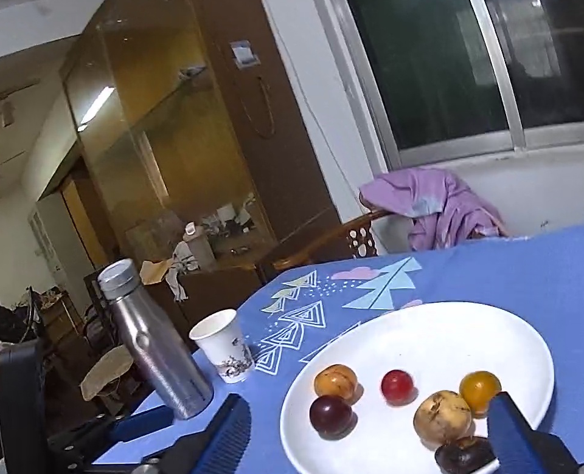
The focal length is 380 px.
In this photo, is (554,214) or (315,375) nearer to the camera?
(315,375)

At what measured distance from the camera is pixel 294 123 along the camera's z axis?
1503 millimetres

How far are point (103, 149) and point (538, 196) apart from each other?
202.2 centimetres

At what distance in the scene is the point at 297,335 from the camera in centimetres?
53.9

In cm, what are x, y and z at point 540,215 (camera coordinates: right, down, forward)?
(88.6, -11.1, 114.6)

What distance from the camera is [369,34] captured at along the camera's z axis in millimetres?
1414

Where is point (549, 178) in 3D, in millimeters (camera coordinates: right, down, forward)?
(880, -245, 1082)

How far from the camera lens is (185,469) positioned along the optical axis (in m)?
0.08

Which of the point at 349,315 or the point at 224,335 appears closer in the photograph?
the point at 224,335

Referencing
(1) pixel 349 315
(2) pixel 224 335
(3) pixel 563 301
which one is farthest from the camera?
(1) pixel 349 315

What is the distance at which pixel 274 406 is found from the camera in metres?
0.41

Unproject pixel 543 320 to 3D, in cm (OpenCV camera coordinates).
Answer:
(27.4, 8.5, 33.6)

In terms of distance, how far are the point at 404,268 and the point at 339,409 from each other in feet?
1.08

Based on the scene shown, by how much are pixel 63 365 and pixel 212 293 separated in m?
2.81

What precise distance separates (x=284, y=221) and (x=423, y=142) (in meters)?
0.67

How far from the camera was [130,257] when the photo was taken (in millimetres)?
2077

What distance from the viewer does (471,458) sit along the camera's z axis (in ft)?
0.64

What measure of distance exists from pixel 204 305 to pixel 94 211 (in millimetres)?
3058

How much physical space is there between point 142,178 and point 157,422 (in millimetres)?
1641

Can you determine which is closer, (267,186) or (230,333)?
(230,333)

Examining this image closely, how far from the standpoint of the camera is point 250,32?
4.404ft

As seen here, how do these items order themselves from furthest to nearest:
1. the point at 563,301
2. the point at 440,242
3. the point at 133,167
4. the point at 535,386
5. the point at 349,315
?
the point at 133,167
the point at 440,242
the point at 349,315
the point at 563,301
the point at 535,386

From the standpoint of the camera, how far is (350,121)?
1461 mm
